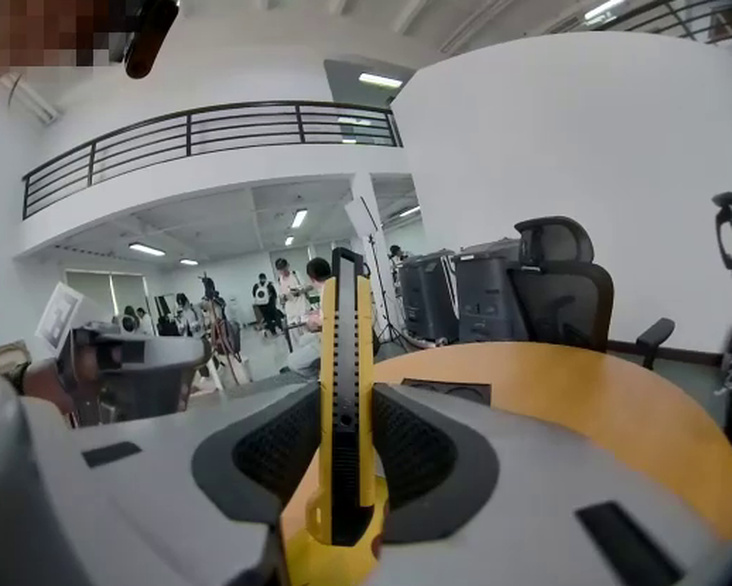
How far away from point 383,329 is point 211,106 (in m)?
3.971

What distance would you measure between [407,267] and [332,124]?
2.529m

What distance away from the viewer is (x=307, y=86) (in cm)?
257.0

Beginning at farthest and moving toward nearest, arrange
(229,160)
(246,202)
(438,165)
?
1. (246,202)
2. (438,165)
3. (229,160)

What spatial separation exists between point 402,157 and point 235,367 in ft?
13.258

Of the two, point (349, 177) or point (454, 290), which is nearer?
point (454, 290)

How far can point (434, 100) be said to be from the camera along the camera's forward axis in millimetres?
2151

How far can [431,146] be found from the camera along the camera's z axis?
2.527m

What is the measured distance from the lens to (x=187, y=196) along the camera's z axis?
2075 millimetres

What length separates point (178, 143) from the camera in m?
1.840

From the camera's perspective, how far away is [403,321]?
117.57 inches

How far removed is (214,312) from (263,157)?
214.4 cm

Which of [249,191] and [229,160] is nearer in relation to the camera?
[229,160]

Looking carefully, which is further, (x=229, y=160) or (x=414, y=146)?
(x=414, y=146)

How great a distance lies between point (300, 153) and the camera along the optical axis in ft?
8.072

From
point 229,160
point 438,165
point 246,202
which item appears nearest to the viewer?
point 229,160

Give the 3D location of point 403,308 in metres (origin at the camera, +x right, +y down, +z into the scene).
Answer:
(0.501, 0.208, 2.837)

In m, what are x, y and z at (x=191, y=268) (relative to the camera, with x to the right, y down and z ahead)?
(-4.860, -0.642, 4.827)

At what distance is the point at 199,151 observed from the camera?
201.2 cm

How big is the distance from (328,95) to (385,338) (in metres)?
3.965

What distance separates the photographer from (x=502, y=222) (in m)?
2.033

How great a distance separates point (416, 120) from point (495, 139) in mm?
1394

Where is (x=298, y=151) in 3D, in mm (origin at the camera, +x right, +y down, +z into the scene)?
(-878, -1909, 2450)
